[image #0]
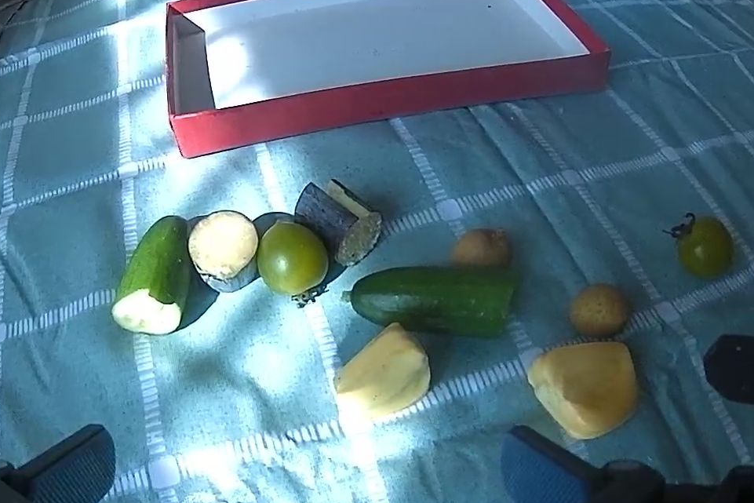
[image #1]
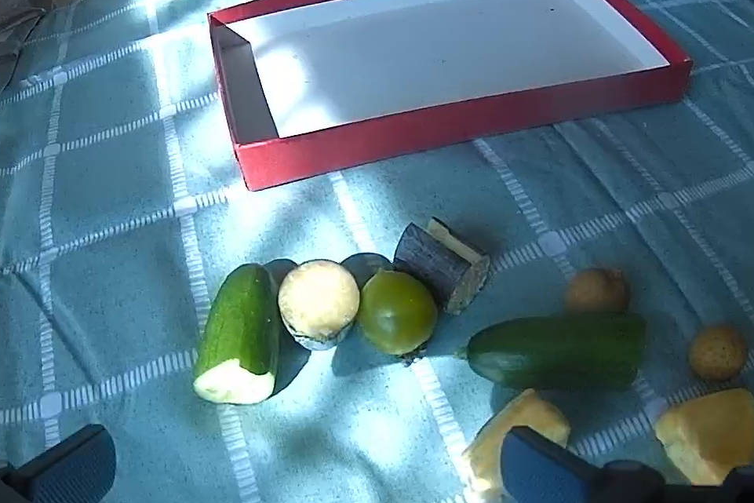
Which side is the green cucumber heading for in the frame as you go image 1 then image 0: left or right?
right

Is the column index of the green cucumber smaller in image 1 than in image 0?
yes

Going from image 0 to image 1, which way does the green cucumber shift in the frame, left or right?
left

